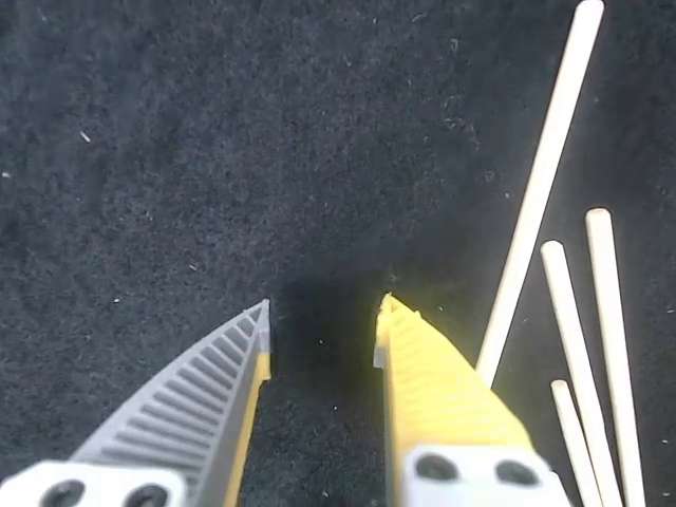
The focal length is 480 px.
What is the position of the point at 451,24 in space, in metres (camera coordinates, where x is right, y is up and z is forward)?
(0.031, 0.054, 0.118)

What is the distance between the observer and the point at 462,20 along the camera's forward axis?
11.8 cm

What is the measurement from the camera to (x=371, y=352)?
0.141 metres

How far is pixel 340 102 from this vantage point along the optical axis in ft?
0.400

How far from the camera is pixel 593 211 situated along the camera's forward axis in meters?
0.131

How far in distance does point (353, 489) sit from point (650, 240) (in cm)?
11.6

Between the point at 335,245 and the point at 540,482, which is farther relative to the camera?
the point at 335,245

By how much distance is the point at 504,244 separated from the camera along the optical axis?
134 mm

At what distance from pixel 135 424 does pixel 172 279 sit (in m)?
0.052

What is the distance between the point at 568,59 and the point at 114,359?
0.146 metres

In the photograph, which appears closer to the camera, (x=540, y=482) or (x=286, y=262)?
(x=540, y=482)

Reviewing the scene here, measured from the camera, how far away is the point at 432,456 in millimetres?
79

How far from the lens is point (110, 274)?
0.132 metres

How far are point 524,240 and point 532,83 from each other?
0.041 metres

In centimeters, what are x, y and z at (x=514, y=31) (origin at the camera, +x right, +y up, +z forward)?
(4.7, 5.3, 11.9)

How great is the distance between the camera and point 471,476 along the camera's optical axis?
0.074 meters
